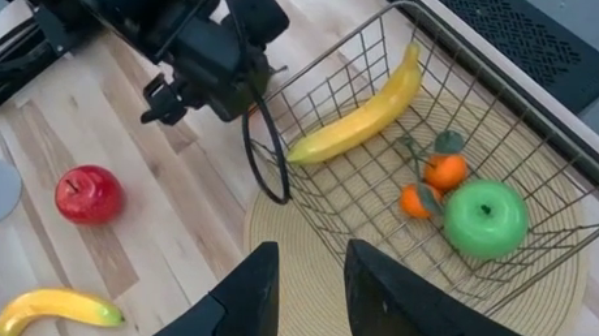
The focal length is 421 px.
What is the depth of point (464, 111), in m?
0.509
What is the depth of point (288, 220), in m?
0.526
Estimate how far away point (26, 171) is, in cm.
65.0
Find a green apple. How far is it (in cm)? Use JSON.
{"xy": [486, 221], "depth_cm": 40.1}
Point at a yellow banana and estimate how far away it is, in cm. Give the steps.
Location: (363, 115)
Endpoints: (309, 163), (419, 67)
Span in pixels = sqrt((419 - 309)^2 + (163 - 67)^2) = 146 px
Actual span ≈ 16.7 cm
Depth = focal length * actual span / span in pixels = 421 * 16.7 / 146 = 48.2 cm
